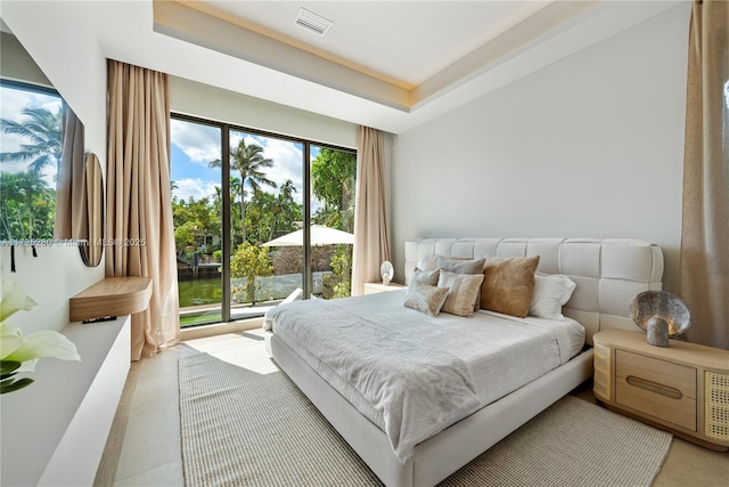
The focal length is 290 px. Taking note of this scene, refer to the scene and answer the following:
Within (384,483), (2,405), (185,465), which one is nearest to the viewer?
(2,405)

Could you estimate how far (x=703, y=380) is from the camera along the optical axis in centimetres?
153

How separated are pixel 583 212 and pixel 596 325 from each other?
970 millimetres

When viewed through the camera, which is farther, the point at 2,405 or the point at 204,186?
the point at 204,186

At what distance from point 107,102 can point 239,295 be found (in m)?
2.37

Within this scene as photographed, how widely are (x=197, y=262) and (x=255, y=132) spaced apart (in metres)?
1.77

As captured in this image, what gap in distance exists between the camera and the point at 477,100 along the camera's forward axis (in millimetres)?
3354

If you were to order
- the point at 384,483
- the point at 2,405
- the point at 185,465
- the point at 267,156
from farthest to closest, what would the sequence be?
the point at 267,156 → the point at 185,465 → the point at 384,483 → the point at 2,405

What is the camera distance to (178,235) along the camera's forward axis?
325cm

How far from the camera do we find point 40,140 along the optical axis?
1160mm

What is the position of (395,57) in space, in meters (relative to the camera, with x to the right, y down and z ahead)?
(0.34, -2.01, 3.12)

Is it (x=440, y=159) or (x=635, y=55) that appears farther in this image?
(x=440, y=159)

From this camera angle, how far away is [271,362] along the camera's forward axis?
2.73 meters

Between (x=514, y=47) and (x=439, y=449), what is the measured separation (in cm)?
320

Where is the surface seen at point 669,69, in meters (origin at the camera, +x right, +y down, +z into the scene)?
(2.22, -1.27, 2.10)

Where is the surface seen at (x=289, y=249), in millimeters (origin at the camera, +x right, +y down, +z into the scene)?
(-1046, 80, 4039)

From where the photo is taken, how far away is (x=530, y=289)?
229 cm

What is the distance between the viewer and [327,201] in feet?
14.2

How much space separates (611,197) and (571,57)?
1.32 metres

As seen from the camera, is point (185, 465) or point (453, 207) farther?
point (453, 207)

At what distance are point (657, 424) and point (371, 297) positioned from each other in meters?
2.12

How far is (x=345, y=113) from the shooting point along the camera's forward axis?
3760 mm

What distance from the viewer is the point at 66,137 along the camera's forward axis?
1474mm
